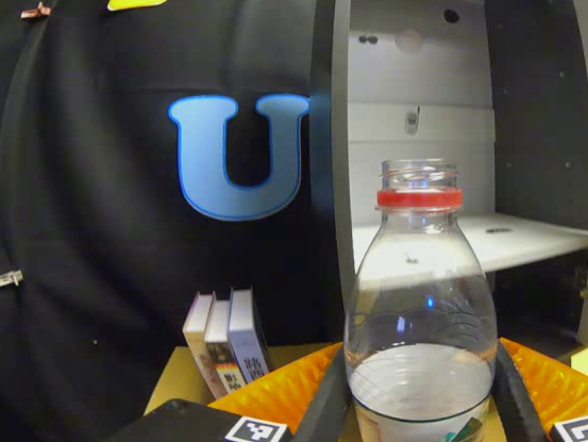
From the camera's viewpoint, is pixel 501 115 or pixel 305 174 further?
pixel 305 174

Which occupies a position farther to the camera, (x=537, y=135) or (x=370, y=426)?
(x=537, y=135)

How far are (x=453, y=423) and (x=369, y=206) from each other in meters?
0.529

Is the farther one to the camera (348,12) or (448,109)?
(448,109)

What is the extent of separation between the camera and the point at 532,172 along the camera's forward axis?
1.570ft

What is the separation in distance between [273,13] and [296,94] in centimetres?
26.5

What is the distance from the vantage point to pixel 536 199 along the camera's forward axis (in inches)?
18.63

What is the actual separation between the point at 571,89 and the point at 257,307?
79.0cm

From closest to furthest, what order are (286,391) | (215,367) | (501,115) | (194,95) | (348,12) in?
1. (286,391)
2. (348,12)
3. (215,367)
4. (501,115)
5. (194,95)

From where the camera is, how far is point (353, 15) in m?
0.544

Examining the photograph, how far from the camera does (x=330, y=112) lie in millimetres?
287

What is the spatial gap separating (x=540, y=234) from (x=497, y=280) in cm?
26.9

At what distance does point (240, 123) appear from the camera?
28.37 inches

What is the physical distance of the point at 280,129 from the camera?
727 mm

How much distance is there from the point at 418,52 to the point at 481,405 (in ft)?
2.191

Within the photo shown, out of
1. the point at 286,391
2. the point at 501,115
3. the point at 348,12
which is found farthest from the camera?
the point at 501,115

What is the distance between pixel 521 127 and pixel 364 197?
33.2 centimetres

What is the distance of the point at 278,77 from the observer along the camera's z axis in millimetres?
717

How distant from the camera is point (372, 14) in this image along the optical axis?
54.4 centimetres

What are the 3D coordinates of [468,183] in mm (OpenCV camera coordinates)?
(341, -81, 602)

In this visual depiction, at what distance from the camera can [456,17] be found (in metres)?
0.541

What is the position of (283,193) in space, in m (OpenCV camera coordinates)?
(-0.024, -0.067, 0.742)

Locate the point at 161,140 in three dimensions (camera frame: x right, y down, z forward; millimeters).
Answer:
(-313, -187, 715)
